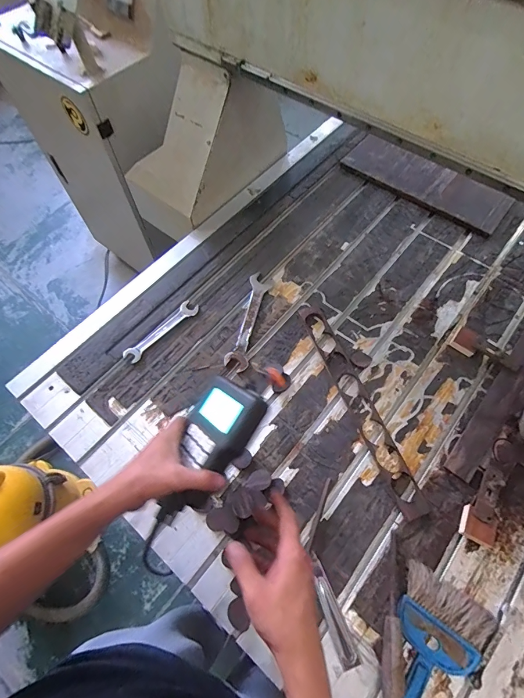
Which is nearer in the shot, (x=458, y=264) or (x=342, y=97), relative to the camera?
(x=342, y=97)

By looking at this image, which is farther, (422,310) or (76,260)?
(76,260)

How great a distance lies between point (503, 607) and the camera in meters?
0.567

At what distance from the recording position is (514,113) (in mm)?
477

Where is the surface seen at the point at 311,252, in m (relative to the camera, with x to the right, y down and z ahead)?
(0.124, -0.242, 0.899)

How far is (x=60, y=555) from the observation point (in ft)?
1.216

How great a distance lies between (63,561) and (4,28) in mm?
1599

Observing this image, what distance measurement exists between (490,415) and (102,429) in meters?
0.761

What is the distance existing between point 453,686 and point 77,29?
1468 mm

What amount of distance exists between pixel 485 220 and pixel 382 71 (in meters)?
0.550

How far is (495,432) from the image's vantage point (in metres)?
0.679

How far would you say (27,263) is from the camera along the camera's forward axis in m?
1.856

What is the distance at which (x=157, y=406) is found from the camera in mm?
731

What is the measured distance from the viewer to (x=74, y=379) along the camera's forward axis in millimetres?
759

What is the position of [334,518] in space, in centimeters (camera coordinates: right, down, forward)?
(12.7, 29.7, 63.1)

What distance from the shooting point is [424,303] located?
0.824 metres

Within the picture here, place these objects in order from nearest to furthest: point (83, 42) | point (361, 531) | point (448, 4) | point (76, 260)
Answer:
point (448, 4)
point (361, 531)
point (83, 42)
point (76, 260)

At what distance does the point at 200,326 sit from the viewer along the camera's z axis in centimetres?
81.3

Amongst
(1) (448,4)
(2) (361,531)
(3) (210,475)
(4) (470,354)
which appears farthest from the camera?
(4) (470,354)

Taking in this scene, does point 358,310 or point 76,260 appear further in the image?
point 76,260

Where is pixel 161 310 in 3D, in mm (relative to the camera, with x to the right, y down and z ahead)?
(-231, -88, 829)

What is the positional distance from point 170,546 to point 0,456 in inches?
47.47

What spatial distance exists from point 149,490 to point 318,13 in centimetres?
72.2
